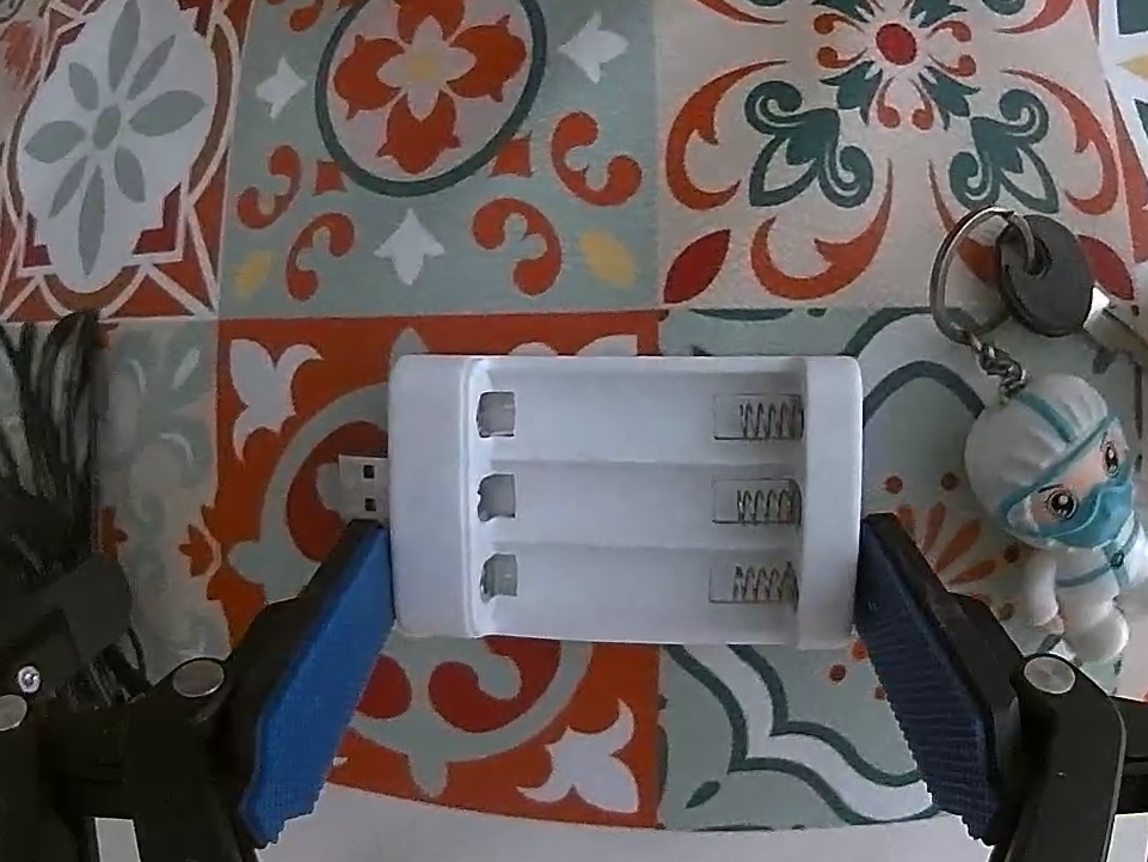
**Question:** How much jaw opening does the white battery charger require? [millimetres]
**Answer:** 46

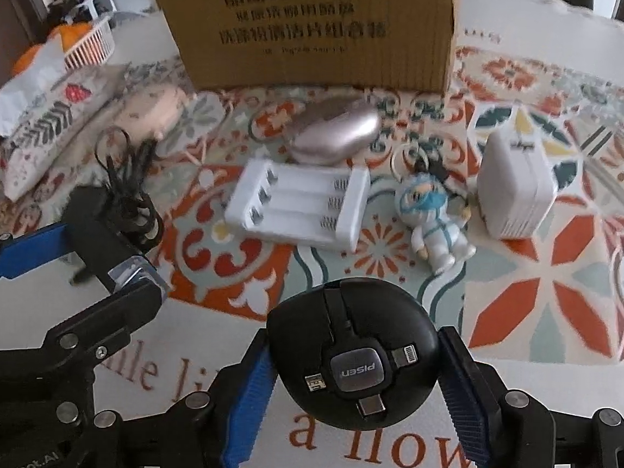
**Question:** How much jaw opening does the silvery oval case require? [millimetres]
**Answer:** 58

